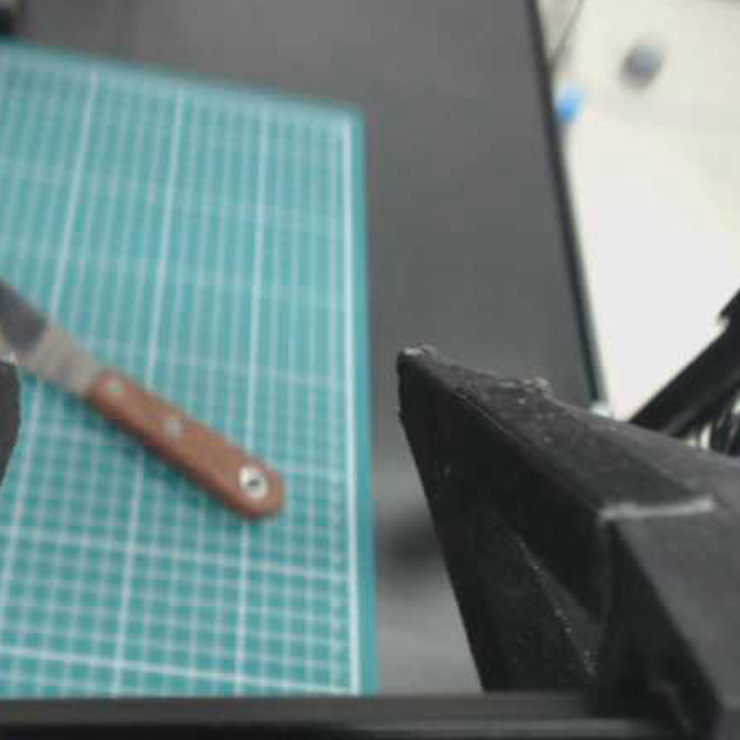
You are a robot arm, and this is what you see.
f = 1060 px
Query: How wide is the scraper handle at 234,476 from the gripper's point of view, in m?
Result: Approximately 0.023 m.
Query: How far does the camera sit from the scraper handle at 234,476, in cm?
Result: Approximately 46.5 cm.
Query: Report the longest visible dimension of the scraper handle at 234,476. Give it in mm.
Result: Approximately 99 mm.
